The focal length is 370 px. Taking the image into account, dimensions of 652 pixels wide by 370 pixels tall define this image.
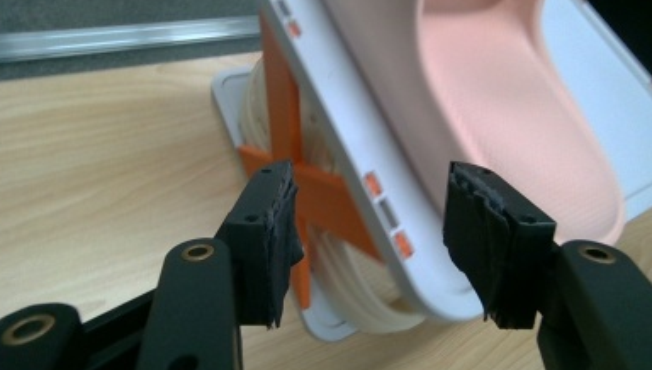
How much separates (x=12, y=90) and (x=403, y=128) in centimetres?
31.7

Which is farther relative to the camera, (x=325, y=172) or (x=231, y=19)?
(x=231, y=19)

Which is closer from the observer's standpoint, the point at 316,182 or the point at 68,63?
the point at 316,182

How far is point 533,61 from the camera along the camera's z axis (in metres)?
0.211

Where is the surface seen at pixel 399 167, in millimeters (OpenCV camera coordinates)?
(32, -8, 158)

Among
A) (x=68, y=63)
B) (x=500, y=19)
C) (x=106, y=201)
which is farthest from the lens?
(x=68, y=63)

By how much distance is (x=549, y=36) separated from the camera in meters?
0.242

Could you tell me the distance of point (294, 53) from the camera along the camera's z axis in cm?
17.0

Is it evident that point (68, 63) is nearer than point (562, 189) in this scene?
No

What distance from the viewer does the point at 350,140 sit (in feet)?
0.507

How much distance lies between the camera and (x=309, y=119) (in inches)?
7.65

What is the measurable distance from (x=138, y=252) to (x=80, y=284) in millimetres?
40

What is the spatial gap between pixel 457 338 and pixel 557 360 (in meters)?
0.273

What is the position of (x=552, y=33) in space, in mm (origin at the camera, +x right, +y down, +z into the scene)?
(154, -103, 244)

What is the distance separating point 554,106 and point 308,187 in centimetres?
14.5

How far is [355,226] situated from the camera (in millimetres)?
166

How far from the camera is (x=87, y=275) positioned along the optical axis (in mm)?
256

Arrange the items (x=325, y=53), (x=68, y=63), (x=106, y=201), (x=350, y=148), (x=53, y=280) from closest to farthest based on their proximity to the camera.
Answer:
(x=350, y=148) < (x=325, y=53) < (x=53, y=280) < (x=106, y=201) < (x=68, y=63)

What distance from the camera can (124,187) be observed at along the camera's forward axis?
0.288 meters

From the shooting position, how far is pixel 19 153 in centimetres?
27.7

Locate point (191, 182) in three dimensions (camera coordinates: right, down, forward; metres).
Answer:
(-0.111, -0.002, 0.305)

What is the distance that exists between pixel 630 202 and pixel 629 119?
0.067m

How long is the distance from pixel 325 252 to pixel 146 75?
23.0 cm
